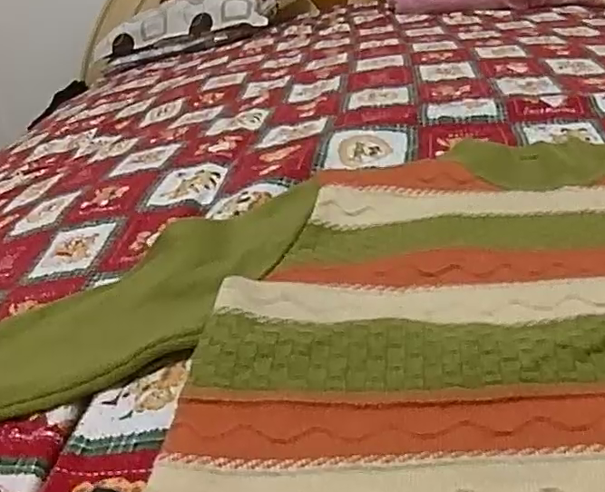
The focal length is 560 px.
Identify whichever of pixel column 105, row 94 and pixel column 17, row 124 lies farther from the camera. Answer: Pixel column 17, row 124.
Estimate depth: pixel column 516, row 164. Answer: 421 mm.
So how much further back is pixel column 235, row 289 than pixel column 504, row 429, then? Answer: 102 mm.
How far away from the viewer does pixel column 515, row 334 sit? Answer: 248 mm.
Distance of pixel column 515, row 334 relative to pixel column 504, row 429? Answer: 59 mm.
For this image, determine the depth of pixel column 260, row 255. Answer: 375 mm.
Checking: how far is pixel column 17, row 124 from pixel column 260, row 255? Answer: 2200 mm.
